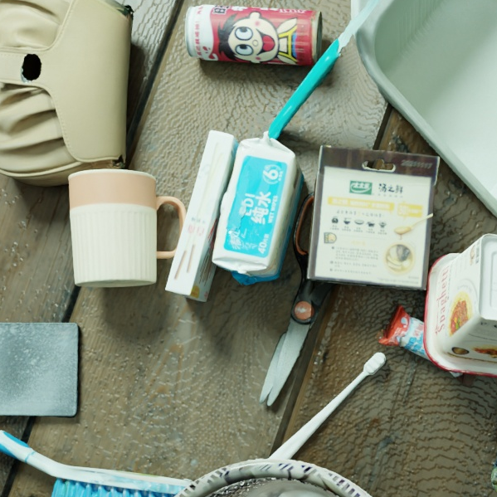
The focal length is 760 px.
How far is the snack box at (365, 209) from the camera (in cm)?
72.5
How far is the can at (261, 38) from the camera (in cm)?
76.8
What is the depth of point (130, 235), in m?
0.715
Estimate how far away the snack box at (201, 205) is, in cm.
74.0
